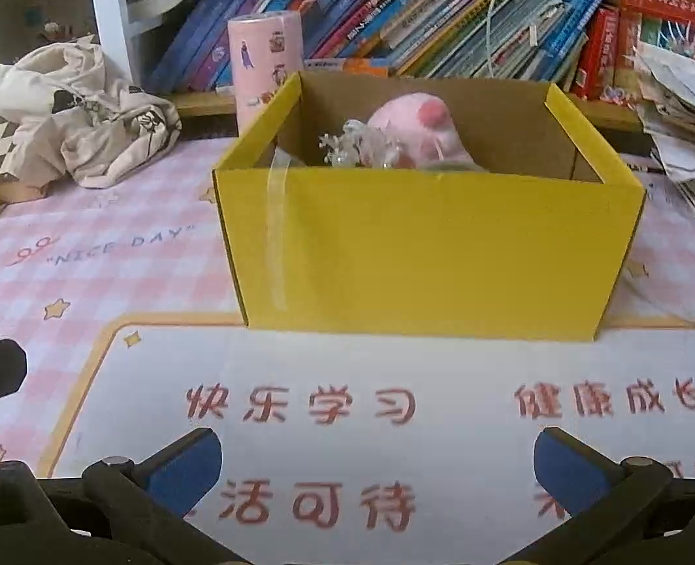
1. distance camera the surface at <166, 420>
About 27.0 centimeters.
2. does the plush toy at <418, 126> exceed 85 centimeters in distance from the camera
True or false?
False.
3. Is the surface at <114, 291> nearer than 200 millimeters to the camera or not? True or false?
False.
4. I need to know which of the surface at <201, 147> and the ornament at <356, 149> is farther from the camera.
The surface at <201, 147>.
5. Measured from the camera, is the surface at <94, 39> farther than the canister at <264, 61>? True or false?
True.
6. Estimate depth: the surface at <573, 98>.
About 61.1 centimeters.
